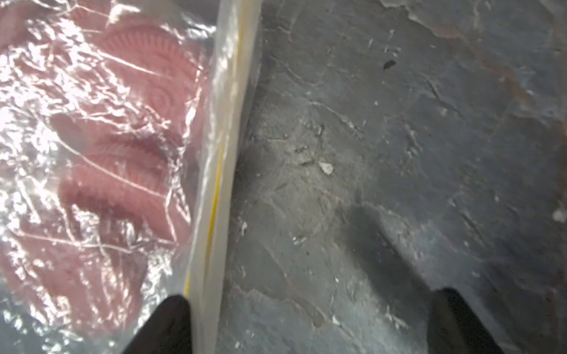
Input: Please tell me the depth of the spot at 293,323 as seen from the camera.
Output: Roughly 144 mm.
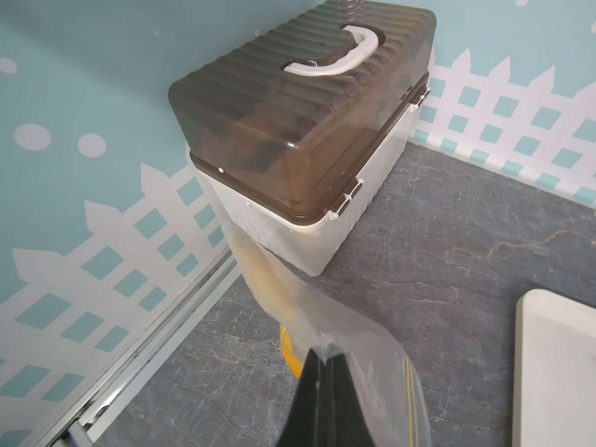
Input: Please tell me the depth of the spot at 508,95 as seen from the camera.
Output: Roughly 382 mm.
